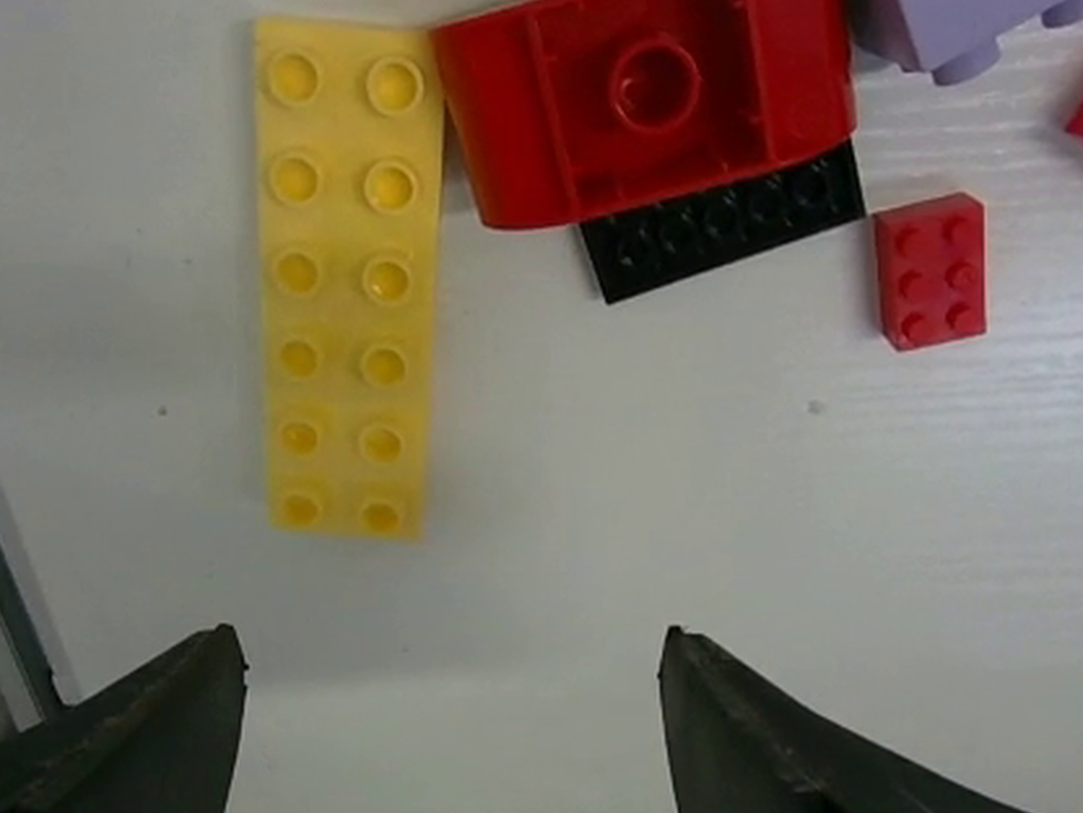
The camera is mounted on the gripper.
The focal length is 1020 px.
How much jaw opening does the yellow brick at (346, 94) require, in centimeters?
3.0 cm
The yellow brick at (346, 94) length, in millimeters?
93 mm
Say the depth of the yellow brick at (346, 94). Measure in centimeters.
16.7 cm
